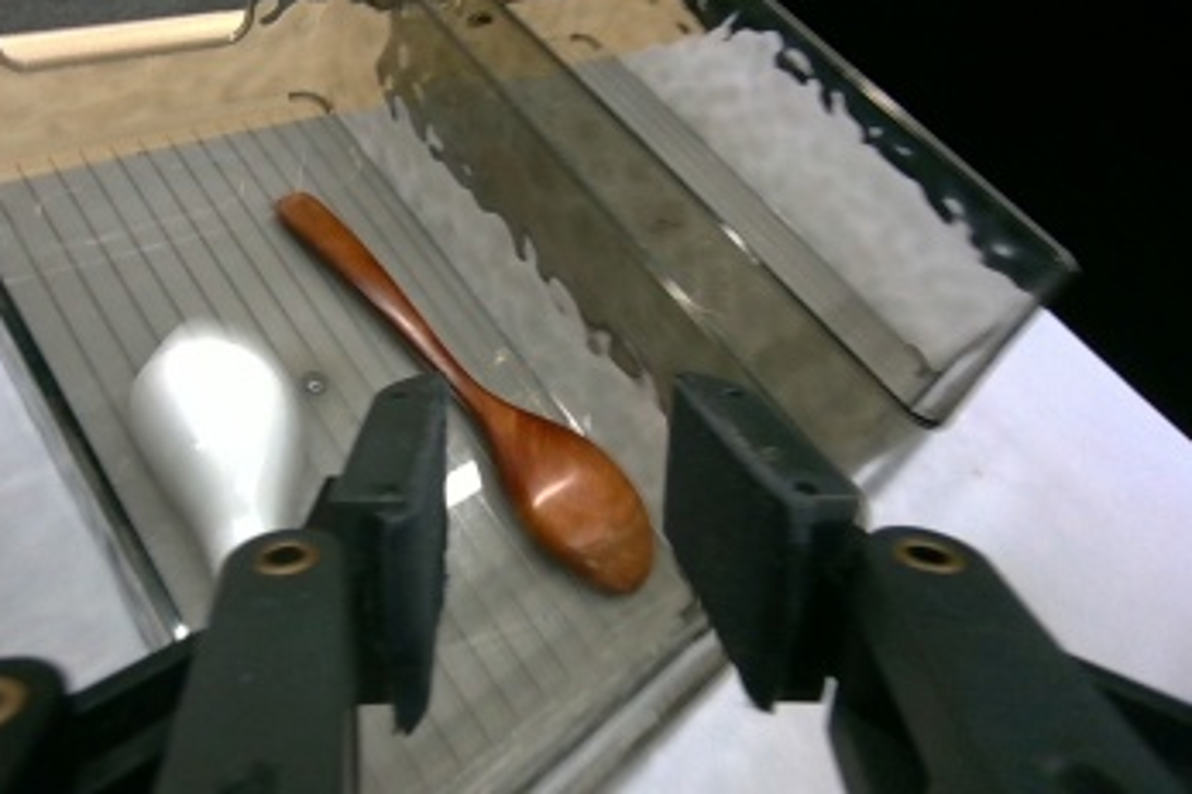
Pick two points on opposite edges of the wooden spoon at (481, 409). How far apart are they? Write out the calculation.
Physical span ~ 18.2 cm
Endpoints: (276, 204), (648, 576)
Span in pixels = sqrt((648 - 276)**2 + (576 - 204)**2) = 526 px
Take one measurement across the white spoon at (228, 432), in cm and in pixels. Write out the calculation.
Physical span ~ 4.5 cm
Endpoints: (156, 474), (296, 393)
Span in pixels = sqrt((296 - 156)**2 + (474 - 393)**2) = 162 px
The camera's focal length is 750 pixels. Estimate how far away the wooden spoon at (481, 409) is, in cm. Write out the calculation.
Depth = focal length * physical span / span in pixels = 750 * 18.2 / 526 = 26.0 cm
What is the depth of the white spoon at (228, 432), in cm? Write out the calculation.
Depth = focal length * physical span / span in pixels = 750 * 4.5 / 162 = 20.8 cm
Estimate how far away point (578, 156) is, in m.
0.261
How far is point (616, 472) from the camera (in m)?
0.240
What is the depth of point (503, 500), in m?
0.243
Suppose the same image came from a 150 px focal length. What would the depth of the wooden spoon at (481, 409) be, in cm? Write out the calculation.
Depth = focal length * physical span / span in pixels = 150 * 18.2 / 526 = 5.2 cm
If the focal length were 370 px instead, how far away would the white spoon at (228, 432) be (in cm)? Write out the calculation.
Depth = focal length * physical span / span in pixels = 370 * 4.5 / 162 = 10.3 cm
